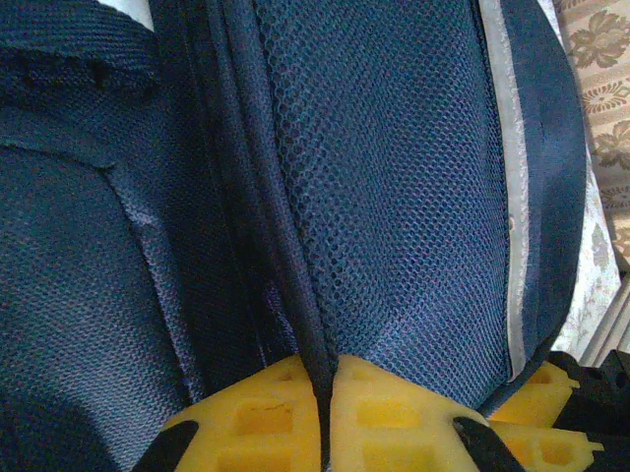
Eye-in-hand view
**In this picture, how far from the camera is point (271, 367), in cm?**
8.4 centimeters

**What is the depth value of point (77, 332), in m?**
0.086 meters

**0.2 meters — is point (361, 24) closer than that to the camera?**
Yes

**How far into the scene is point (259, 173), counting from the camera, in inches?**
2.9 inches

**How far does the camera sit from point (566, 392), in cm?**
15.4 centimeters

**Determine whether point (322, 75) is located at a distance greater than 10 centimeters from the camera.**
No

